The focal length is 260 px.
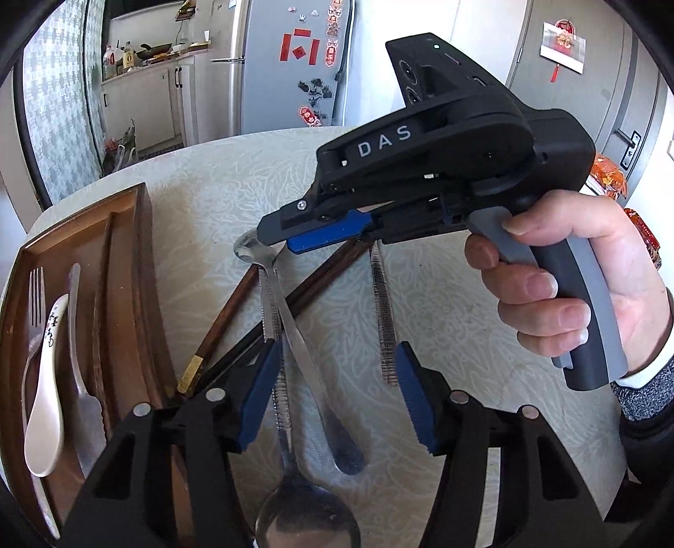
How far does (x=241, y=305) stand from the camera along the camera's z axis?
5.94 inches

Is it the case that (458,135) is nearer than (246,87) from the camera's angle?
Yes

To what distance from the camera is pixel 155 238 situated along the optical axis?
0.177 meters

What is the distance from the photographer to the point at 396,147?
7.2 cm

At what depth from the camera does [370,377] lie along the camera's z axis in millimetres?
134

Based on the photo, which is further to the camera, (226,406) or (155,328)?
(155,328)

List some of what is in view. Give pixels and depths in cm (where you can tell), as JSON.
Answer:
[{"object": "wooden tray", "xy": [139, 269], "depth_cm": 12.6}, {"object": "fork", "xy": [34, 304]}, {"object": "white ceramic spoon", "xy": [44, 404]}, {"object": "serrated server", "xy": [89, 423]}, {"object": "pale patterned table", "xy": [442, 304], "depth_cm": 17.4}]

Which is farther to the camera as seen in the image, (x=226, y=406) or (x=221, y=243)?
(x=221, y=243)

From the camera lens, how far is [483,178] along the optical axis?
8.1cm

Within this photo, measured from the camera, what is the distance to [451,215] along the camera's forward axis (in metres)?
0.102

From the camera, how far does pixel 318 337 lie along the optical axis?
14.6cm

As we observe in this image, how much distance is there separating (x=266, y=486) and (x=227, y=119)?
890mm

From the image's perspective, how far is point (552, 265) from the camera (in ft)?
0.271

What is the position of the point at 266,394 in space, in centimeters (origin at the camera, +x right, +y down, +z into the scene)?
(-2.4, 4.1, 8.3)

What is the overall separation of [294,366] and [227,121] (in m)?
0.829

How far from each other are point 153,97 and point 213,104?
3.541 ft

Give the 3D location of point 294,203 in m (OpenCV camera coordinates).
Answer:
(-0.020, -0.038, 0.125)
